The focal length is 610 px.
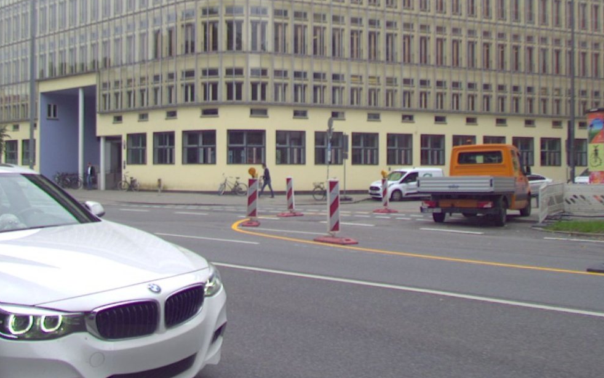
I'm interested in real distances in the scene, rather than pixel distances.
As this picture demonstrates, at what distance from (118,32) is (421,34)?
19505mm

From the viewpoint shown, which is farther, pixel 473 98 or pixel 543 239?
pixel 473 98

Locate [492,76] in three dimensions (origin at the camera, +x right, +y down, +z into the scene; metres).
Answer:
(12.49, -7.27, 41.96)

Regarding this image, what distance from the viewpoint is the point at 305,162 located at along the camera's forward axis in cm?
3575

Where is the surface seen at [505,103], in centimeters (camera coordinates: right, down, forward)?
(1342, -560, 4241)

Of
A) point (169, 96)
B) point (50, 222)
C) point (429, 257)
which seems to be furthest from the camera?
point (169, 96)

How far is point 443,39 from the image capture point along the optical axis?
39.9m

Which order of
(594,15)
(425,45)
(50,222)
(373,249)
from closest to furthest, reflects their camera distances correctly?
(50,222), (373,249), (425,45), (594,15)

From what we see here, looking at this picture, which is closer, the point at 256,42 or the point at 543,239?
the point at 543,239

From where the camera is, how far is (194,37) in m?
33.9

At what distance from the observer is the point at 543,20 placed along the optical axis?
44178mm

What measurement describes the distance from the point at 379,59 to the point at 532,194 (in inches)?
723

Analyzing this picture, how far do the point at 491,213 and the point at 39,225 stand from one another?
14336 mm

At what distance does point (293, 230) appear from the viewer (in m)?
15.9

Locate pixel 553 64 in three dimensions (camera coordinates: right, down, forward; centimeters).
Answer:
(1726, -837, 4416)

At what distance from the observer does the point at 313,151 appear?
1417 inches

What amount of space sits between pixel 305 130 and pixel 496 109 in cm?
1406

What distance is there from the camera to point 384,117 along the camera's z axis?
125 ft

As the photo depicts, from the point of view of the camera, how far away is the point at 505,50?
42.5 meters

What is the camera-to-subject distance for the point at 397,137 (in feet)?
128

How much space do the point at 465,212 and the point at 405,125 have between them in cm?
2197

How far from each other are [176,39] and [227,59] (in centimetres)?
351

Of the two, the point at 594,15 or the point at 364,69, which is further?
the point at 594,15
